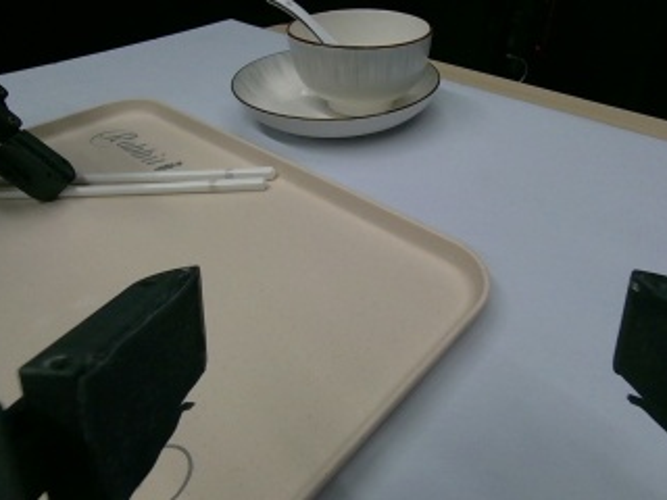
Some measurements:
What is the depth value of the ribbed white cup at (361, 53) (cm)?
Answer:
Approximately 31.9 centimeters.
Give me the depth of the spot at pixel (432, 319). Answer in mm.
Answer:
About 217 millimeters.
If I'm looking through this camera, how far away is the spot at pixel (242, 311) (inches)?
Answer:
9.1 inches.
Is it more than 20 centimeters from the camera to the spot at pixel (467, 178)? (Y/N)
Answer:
Y.
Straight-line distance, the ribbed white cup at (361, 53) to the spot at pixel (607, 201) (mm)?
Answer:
Close to 195 millimeters.
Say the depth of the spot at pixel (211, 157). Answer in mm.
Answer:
That's 349 millimeters.
